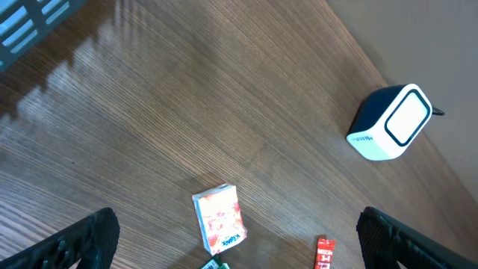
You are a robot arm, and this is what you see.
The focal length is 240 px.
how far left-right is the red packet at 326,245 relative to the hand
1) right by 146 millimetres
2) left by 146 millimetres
1)

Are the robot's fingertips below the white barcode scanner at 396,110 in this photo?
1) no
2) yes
2)

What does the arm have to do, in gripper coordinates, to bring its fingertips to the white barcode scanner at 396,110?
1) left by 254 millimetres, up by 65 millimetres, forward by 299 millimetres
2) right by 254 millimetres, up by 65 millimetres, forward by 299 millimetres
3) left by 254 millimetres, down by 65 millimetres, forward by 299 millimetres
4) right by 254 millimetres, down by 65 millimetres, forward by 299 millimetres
4)

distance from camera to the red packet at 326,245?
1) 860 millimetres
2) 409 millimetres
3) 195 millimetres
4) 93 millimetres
2)

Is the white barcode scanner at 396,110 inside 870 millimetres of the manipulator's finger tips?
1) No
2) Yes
2)

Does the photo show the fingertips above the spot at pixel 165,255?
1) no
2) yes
2)

